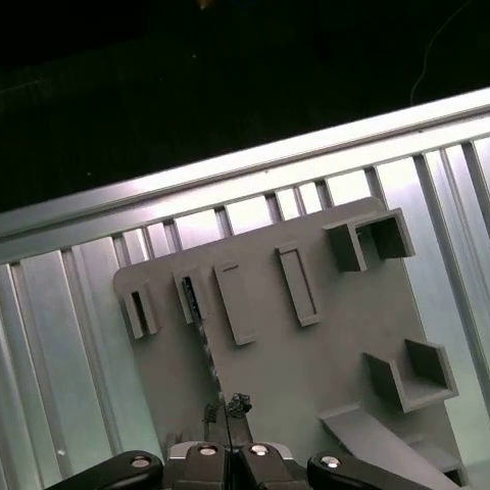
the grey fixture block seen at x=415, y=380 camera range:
11.0 inches.
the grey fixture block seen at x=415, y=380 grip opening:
2.0 inches.
